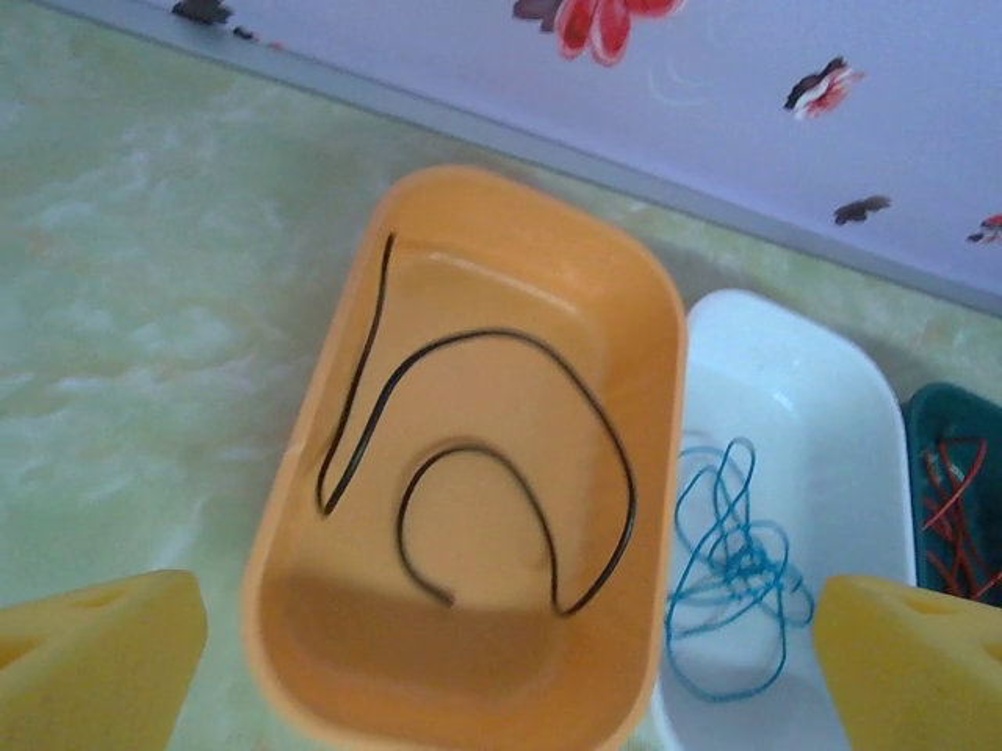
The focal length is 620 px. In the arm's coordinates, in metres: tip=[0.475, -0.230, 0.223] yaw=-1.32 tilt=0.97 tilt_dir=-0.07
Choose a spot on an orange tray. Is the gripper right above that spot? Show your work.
Orange tray: pixel (359, 626)
Spot straight below the gripper: (316, 600)
Offset right in the picture ~ 0.019 m
Offset up in the picture ~ -0.010 m
Picture right, in the arm's axes = (cos(yaw), sin(yaw)) = (cos(-1.32), sin(-1.32)) = (0.248, -0.969)
Picture up, in the arm's axes = (-sin(yaw), cos(yaw)) = (0.969, 0.248)
Move = offset right * picture right + offset up * picture up = 0.019 * (0.248, -0.969) + (-0.010) * (0.969, 0.248) = (-0.005, -0.021) m
New position = tip + move = (0.475, -0.230) + (-0.005, -0.021) = (0.470, -0.251) m
Length of the move = sqrt((-0.005)**2 + (-0.021)**2) = 0.022 m
Lined up (within 0.02 m)? 0.022 >= 0.02, so no
